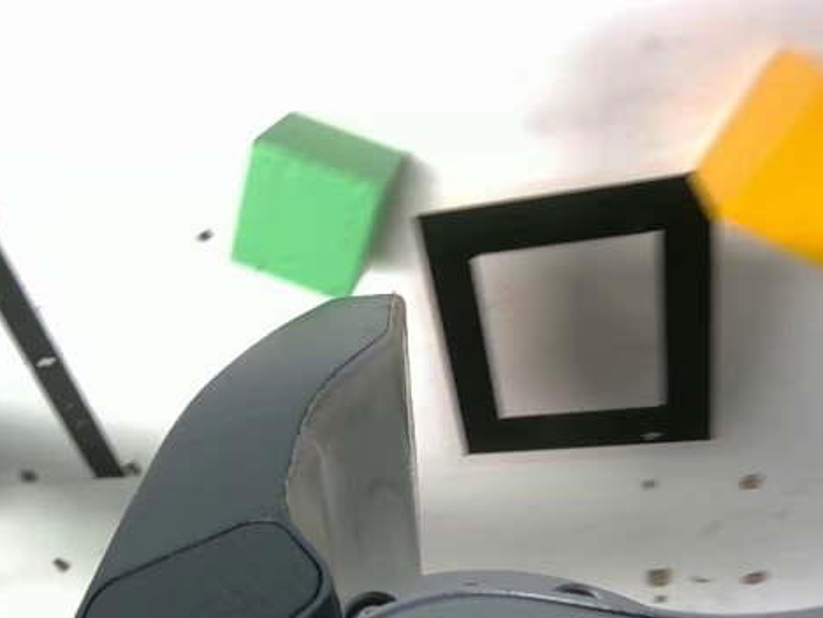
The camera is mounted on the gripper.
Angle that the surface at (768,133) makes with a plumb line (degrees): 1
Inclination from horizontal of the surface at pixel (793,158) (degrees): 1
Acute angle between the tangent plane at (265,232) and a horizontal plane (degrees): 2
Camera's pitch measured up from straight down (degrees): 30
